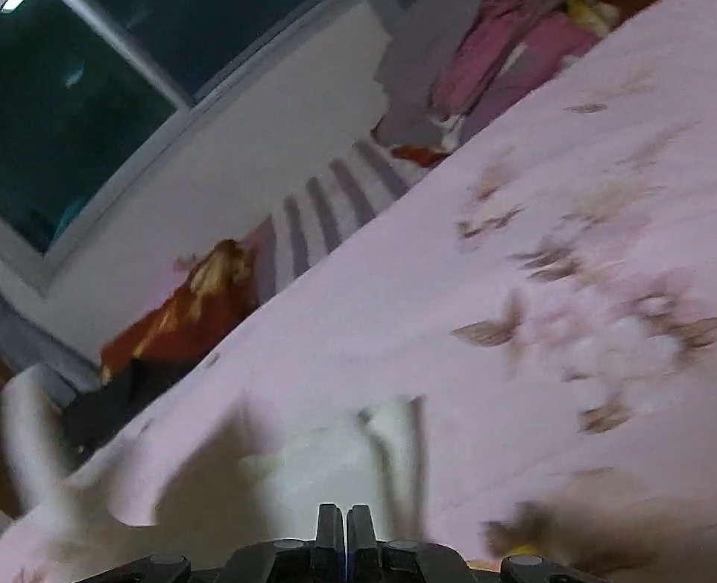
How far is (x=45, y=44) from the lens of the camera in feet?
5.357

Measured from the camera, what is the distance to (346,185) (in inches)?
63.43

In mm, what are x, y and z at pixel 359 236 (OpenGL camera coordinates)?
(1, 51, -517)

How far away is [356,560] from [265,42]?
1937 millimetres

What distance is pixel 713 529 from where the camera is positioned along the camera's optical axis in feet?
0.511

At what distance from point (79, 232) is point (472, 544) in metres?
2.037

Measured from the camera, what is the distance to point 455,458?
0.266m

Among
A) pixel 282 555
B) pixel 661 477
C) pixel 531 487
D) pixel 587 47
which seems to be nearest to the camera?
pixel 282 555

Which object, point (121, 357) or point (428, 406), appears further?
point (121, 357)

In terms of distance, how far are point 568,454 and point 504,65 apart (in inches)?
44.68

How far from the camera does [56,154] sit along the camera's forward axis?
71.19 inches

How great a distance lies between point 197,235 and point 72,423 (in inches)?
36.39

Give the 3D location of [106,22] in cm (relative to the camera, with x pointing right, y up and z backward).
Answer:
(-86.4, 98.8, -165.3)

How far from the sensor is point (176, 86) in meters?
1.802

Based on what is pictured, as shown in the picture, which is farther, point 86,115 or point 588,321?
point 86,115

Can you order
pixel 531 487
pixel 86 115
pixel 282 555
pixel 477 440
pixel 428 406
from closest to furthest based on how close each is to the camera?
pixel 282 555
pixel 531 487
pixel 477 440
pixel 428 406
pixel 86 115

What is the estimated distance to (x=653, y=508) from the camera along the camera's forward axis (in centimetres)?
18.0

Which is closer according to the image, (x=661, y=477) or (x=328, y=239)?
(x=661, y=477)

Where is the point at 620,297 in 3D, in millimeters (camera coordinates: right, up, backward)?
(136, 1, -267)

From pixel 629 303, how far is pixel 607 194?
0.099 m

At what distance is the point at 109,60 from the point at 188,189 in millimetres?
577

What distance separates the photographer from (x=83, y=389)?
1.954 metres

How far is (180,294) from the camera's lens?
1.545 m
